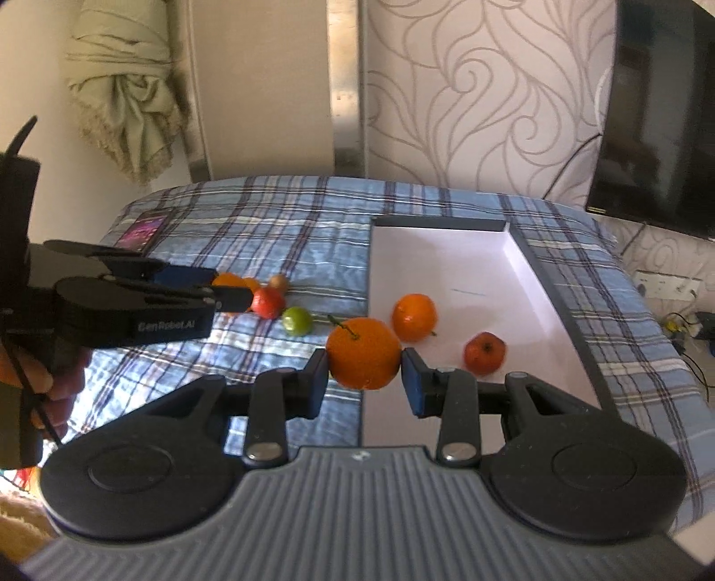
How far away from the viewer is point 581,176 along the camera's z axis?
57.7 cm

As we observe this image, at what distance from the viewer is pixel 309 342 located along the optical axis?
0.286 m

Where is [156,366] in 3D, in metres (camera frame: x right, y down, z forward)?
(-0.187, 0.083, 0.251)

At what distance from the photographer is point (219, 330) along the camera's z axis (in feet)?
0.969

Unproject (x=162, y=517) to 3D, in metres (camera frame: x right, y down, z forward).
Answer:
(-0.031, 0.037, 0.034)

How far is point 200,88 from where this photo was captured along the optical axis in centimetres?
53.8

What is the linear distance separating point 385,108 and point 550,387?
61.2 centimetres

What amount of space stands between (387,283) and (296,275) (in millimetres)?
100

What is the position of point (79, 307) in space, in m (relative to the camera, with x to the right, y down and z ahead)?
(-0.116, 0.013, 0.099)

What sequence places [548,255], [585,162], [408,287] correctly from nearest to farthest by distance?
1. [408,287]
2. [548,255]
3. [585,162]

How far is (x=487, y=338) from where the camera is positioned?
0.233m

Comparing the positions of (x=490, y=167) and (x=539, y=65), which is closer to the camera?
(x=539, y=65)

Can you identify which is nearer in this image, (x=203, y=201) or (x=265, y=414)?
(x=265, y=414)

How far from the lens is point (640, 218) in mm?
517

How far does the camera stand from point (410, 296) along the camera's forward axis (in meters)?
0.271

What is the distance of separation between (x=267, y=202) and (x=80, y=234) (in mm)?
428

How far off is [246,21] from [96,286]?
0.584m

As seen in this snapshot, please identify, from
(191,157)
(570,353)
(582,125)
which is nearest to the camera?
(570,353)

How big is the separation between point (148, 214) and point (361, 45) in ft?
1.562

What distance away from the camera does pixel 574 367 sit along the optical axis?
0.224 metres

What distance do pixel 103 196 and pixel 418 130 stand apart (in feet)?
2.186

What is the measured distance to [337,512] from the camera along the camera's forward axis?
4.1cm
